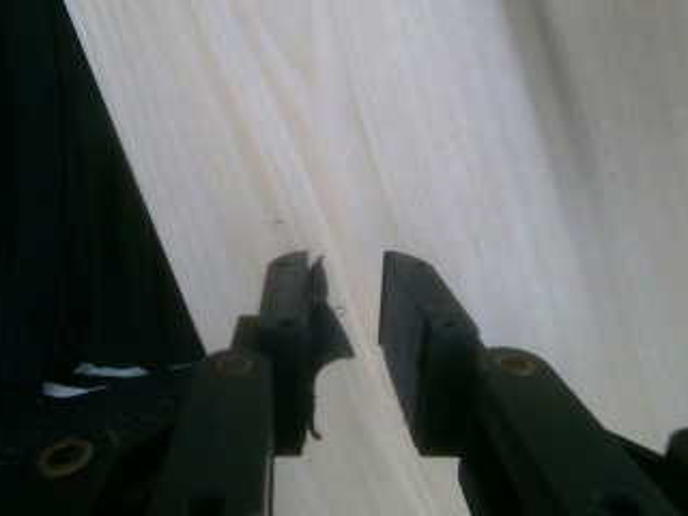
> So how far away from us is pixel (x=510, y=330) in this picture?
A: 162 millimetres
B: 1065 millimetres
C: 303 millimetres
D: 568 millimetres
A: 162 millimetres
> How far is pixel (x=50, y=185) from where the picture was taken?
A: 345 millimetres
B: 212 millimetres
B: 212 millimetres
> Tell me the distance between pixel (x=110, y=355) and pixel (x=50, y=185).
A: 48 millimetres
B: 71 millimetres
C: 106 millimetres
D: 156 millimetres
C: 106 millimetres
